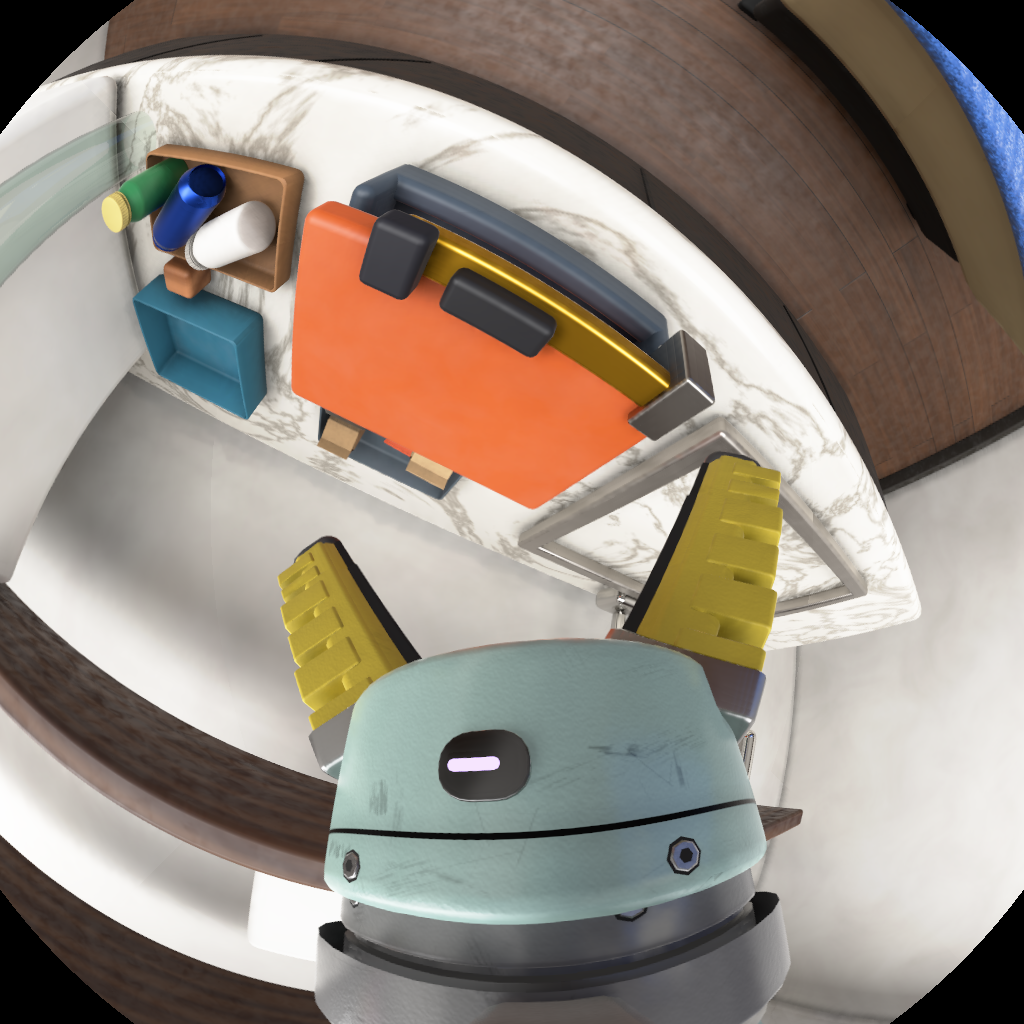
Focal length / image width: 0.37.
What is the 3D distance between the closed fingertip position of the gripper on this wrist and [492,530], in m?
0.630

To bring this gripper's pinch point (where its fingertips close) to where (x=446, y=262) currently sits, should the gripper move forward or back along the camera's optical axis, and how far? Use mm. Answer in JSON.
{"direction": "forward", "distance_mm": 45}

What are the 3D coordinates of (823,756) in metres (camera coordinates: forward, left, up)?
(1.101, -1.451, -1.139)

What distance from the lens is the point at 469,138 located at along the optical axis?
0.185 meters

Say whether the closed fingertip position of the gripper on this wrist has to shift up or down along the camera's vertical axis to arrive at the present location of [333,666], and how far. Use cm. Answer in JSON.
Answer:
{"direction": "down", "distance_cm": 2.5}

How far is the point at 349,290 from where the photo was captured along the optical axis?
0.190m

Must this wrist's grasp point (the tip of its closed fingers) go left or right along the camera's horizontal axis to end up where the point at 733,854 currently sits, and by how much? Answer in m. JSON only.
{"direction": "right", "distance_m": 0.020}

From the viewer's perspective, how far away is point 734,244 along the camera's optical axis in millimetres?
821

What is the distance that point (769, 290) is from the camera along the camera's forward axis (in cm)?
79.6

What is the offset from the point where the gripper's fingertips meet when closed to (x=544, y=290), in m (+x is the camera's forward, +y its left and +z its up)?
(0.054, -0.013, 0.119)

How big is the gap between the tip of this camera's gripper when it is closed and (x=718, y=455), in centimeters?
6.4

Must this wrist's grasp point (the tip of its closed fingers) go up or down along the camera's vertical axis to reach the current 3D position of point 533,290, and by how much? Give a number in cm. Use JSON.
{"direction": "up", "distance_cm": 11.8}

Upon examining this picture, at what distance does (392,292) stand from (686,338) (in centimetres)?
17.4

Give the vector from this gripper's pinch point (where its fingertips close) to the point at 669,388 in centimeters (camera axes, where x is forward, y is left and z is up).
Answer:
(8.0, -8.6, 7.7)

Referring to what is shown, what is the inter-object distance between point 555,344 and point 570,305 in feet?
0.081

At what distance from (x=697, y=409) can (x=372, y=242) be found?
0.640ft

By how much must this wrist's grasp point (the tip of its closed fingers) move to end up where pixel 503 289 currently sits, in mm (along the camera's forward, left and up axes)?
(52, 7, 118)

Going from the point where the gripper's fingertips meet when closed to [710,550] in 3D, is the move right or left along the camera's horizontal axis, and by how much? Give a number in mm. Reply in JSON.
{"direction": "right", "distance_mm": 37}

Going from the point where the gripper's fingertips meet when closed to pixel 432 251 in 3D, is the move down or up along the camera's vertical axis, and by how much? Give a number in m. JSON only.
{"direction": "up", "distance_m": 0.137}

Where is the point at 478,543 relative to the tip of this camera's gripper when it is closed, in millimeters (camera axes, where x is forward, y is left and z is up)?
(705, 75, -61)
